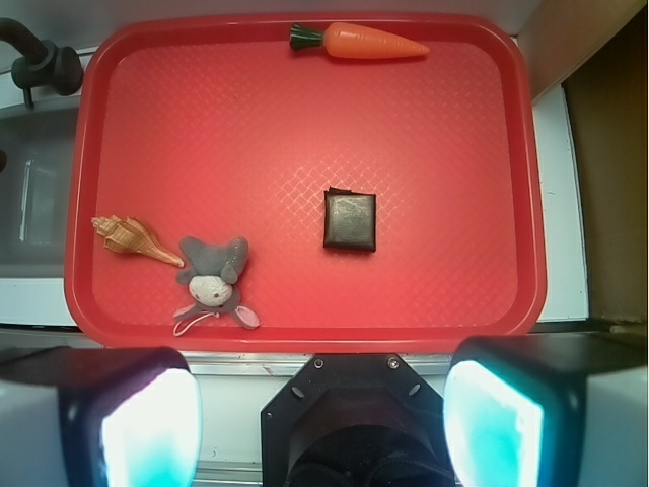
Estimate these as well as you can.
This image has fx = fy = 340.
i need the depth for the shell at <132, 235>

28.5 cm

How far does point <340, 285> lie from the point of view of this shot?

29.4 cm

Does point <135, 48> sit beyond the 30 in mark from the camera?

no

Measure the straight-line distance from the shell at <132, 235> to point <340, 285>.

18.6 cm

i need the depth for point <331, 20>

31.1 cm

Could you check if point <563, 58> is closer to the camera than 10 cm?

no

